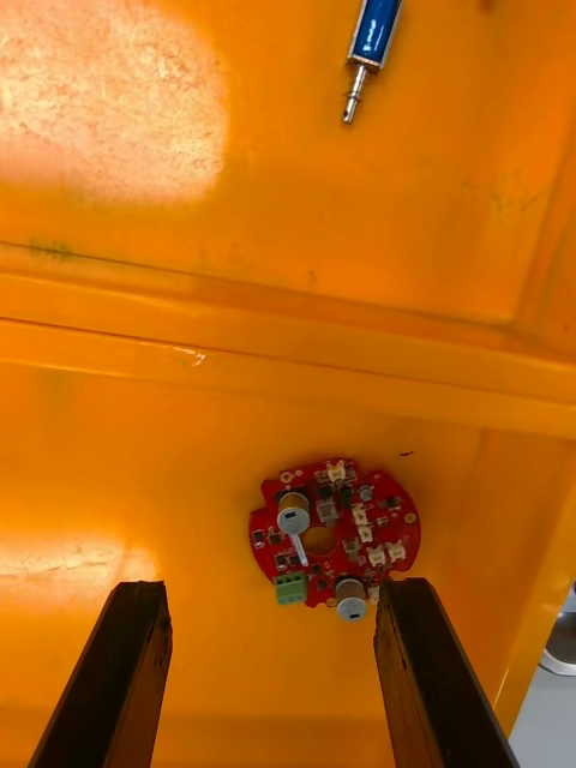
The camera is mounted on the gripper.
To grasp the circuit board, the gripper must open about 9.1 cm.
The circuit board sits 24.9 cm from the camera.
